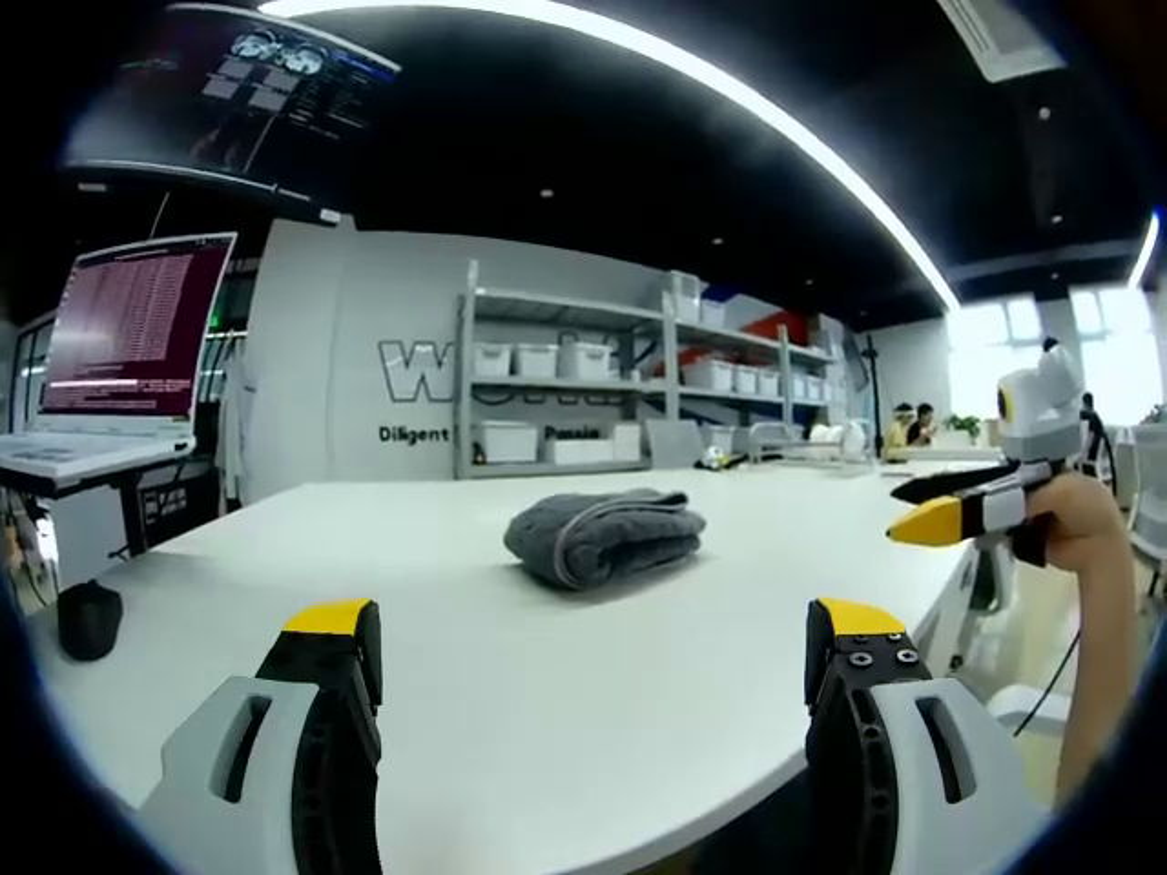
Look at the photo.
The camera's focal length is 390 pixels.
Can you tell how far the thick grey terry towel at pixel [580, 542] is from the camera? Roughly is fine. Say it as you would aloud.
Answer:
Thirty centimetres.
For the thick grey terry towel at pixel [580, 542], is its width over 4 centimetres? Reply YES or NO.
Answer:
YES.
